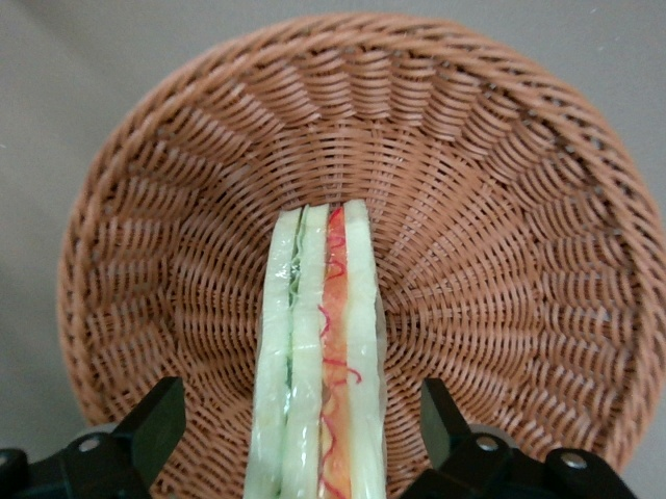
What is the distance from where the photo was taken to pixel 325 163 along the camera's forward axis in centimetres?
21.6

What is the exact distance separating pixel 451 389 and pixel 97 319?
0.20 meters

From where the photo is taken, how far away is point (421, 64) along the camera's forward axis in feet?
0.57

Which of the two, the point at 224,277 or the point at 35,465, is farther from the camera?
the point at 224,277

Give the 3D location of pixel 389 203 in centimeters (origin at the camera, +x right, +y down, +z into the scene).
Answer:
(2.9, -2.8, 21.8)

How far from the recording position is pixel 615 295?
19.0 centimetres

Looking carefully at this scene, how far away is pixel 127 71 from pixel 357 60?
0.14 metres

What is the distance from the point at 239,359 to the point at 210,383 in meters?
0.03

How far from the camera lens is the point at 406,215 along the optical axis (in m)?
0.22

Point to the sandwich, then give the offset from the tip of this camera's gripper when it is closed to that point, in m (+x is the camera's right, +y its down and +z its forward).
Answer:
(317, 352), offset (0.005, -0.013, -0.003)

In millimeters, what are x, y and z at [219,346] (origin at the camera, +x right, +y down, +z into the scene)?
(-70, 55, 243)

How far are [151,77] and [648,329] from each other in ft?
0.93

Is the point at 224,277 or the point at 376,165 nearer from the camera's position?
the point at 376,165

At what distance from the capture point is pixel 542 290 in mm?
224

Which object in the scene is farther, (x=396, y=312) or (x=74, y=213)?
(x=396, y=312)

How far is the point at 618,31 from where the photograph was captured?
0.21 metres

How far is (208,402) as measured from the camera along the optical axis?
25.0 cm

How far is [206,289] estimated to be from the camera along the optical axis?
0.778 feet
